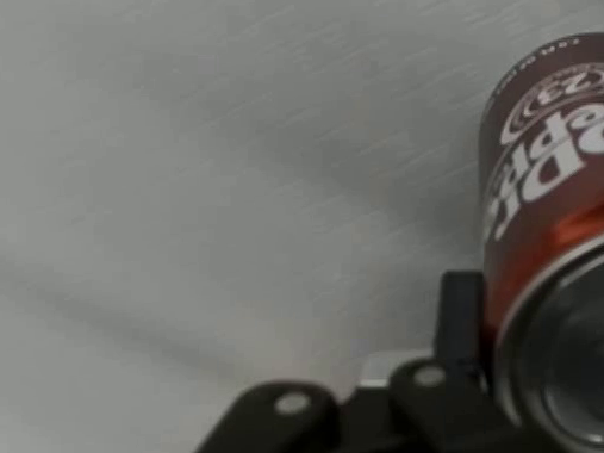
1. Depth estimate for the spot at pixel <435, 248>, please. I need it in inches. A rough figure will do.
9 in
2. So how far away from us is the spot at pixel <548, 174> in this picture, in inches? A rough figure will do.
6 in
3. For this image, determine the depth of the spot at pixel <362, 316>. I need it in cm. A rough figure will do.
25 cm
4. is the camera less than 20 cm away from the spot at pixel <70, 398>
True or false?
false
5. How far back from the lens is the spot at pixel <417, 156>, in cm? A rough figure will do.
23 cm
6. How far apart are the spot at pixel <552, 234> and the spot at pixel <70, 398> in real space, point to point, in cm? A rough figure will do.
19 cm
